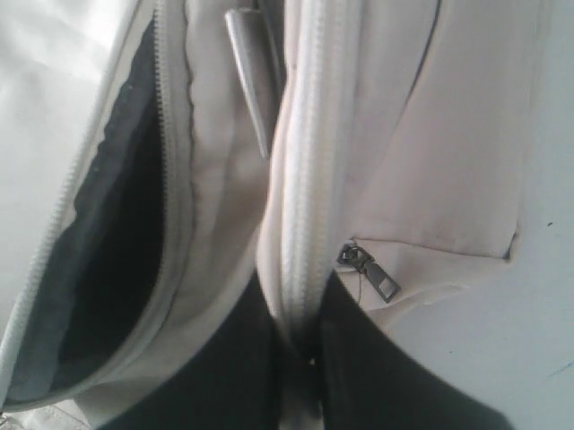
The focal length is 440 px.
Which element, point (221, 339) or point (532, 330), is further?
point (532, 330)

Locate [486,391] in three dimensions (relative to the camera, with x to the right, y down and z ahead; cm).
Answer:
(9.2, 9.0, 20.5)

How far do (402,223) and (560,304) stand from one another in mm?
77

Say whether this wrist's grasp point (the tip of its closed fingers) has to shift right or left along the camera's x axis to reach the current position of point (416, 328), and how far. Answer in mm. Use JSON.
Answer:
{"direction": "right", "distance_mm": 63}

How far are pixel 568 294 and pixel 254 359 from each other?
18.0 cm

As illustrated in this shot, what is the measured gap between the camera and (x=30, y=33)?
0.230 meters

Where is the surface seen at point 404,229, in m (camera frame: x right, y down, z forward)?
(0.056, 0.016, 0.210)

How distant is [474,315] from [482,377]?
0.092 ft

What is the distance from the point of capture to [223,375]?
0.071m

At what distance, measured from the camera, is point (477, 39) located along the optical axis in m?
0.205

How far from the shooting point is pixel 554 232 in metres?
0.203

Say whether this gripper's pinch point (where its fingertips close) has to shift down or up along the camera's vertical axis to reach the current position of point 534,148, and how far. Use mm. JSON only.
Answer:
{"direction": "up", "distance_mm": 54}

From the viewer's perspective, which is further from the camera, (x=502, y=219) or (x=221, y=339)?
(x=502, y=219)

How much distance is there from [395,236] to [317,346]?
0.136 metres

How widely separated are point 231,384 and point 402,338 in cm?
16.5

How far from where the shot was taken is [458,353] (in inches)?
8.24

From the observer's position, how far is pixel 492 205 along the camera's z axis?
0.208m

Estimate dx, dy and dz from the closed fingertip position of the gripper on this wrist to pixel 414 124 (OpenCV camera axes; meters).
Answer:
(0.060, -0.065, 0.085)

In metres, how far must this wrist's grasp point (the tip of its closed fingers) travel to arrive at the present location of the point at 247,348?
0.041

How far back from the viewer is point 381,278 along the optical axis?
0.203m

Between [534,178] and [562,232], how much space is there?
2.7cm

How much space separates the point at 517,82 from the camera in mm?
209

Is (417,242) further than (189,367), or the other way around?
(417,242)

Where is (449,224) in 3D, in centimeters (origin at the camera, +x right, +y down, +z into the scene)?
(7.8, 1.4, 21.0)

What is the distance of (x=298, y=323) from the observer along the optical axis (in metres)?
0.091
